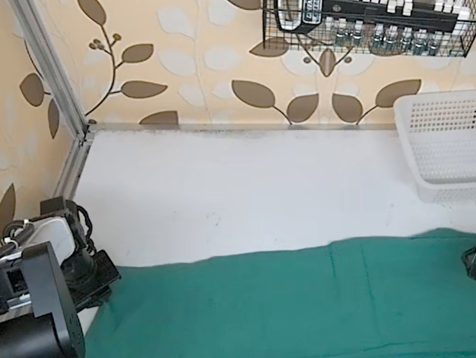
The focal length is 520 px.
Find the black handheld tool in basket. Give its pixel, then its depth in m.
(303, 1), 0.862 m
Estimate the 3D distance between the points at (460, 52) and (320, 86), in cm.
35.5
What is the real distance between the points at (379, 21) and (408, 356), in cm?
57.0
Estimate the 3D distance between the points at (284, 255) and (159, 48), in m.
0.512
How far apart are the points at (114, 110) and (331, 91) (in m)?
0.519
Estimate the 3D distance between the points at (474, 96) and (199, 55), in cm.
62.3
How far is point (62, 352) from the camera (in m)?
0.504
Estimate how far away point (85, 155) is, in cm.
119.2
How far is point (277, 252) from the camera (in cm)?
102.2
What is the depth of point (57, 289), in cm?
52.3
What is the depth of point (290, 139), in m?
1.231
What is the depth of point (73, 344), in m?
0.516
